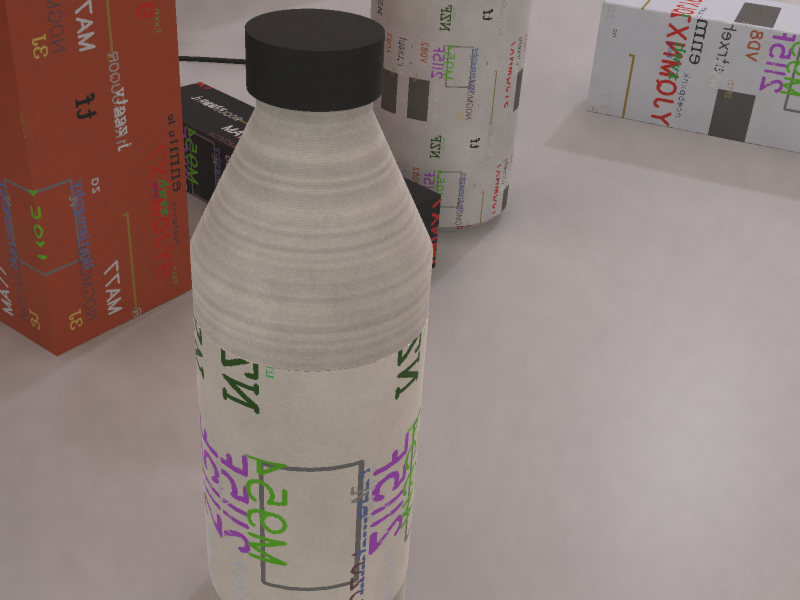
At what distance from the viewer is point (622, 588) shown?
0.317 m

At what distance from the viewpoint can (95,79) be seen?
1.213 feet

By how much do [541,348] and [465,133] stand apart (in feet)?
0.377

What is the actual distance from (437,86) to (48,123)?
0.180 metres

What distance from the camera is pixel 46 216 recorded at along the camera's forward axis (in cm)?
37.5

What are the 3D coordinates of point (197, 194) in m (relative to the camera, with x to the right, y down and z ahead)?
(-0.104, -0.054, 0.527)

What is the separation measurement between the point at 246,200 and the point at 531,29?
0.641 meters

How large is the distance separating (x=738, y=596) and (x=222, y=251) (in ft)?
0.651

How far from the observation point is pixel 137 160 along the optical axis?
0.400 meters

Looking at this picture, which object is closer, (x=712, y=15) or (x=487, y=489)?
(x=487, y=489)

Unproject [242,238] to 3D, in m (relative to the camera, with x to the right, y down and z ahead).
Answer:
(-0.034, -0.013, 0.224)

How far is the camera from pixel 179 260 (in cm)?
43.9

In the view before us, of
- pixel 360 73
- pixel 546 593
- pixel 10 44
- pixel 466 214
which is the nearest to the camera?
pixel 360 73

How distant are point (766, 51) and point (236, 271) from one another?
47.9 cm

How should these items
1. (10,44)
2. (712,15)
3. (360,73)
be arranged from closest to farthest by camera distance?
(360,73), (10,44), (712,15)

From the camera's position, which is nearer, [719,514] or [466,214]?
[719,514]

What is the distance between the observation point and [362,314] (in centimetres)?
22.6

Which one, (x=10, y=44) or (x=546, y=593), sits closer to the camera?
(x=546, y=593)

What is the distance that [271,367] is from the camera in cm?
23.1

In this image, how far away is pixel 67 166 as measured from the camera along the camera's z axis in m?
0.374

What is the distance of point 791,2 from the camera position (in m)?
0.936

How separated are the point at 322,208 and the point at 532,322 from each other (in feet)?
0.785

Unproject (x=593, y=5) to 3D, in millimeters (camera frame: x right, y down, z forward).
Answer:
(168, -256, 890)
